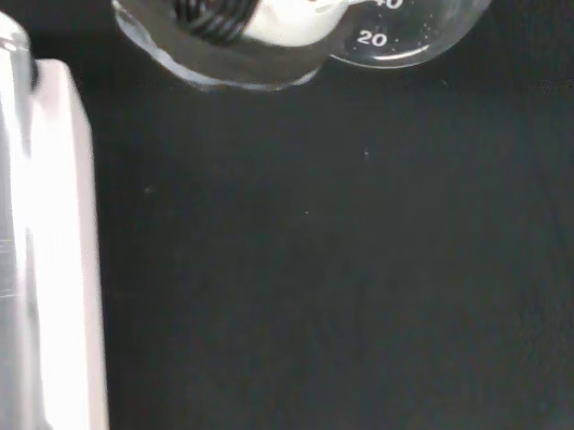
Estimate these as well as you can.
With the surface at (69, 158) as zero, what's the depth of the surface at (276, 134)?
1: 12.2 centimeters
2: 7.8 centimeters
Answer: 2
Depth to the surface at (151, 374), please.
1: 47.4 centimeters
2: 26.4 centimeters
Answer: 2
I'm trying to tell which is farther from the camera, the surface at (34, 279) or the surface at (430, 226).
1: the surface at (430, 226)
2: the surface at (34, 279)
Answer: 1
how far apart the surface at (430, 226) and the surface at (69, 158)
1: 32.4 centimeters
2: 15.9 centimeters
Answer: 2
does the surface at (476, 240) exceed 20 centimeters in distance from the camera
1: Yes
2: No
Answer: 1
